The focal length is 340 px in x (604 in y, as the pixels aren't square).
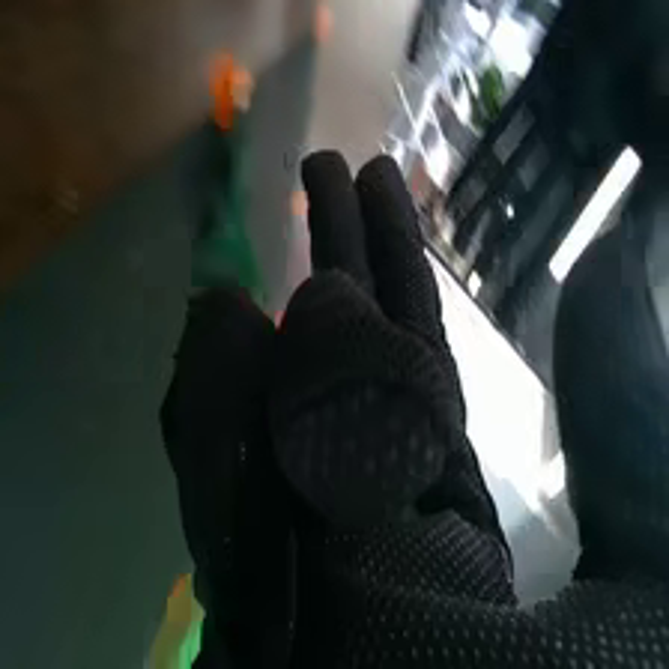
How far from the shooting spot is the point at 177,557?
0.311 meters

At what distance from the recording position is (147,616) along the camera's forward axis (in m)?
0.291
